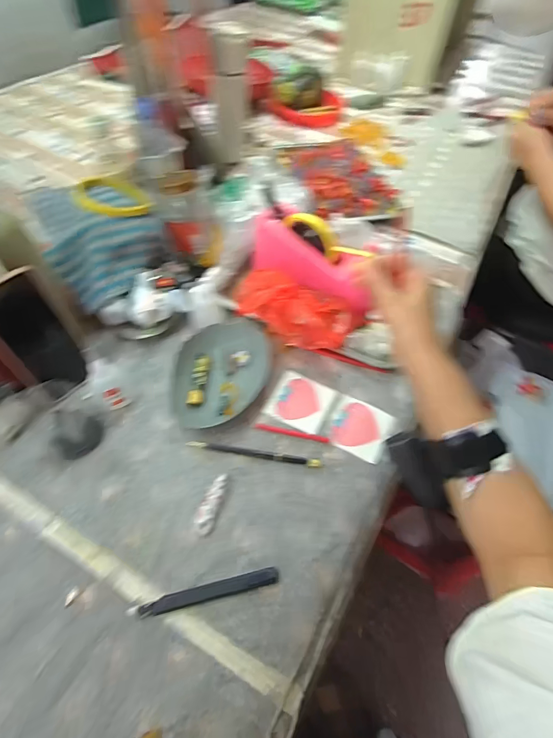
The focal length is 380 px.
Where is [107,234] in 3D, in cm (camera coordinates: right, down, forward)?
(-23.3, -18.6, 52.6)

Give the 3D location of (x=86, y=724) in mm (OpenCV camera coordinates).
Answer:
(-162, 303, 325)

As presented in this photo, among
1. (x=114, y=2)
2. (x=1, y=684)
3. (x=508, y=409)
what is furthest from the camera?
(x=508, y=409)

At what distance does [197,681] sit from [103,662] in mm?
88

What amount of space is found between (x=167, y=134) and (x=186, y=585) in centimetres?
64.1

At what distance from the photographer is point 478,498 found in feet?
1.086

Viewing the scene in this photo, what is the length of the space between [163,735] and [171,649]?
0.058 m

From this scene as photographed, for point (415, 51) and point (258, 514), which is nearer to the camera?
point (258, 514)

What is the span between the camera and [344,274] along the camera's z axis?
56.3 centimetres

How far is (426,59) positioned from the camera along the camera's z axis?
1.050 meters

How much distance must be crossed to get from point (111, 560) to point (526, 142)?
106.6 centimetres

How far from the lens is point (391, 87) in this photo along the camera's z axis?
1.080 metres

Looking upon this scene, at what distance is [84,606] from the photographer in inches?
14.70

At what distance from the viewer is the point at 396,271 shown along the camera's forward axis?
1.225 feet

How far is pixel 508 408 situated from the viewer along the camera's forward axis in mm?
849

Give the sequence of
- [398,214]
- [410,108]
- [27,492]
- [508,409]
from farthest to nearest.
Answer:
[410,108] → [508,409] → [398,214] → [27,492]

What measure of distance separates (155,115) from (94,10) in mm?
132

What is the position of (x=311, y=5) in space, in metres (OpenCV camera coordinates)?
(0.139, -1.425, 1.499)

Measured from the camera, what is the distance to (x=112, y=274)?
1.751 ft

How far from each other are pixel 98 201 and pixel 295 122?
650 mm

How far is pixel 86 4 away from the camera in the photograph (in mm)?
511

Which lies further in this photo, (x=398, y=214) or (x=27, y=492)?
(x=398, y=214)

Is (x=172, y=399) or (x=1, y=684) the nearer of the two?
(x=1, y=684)
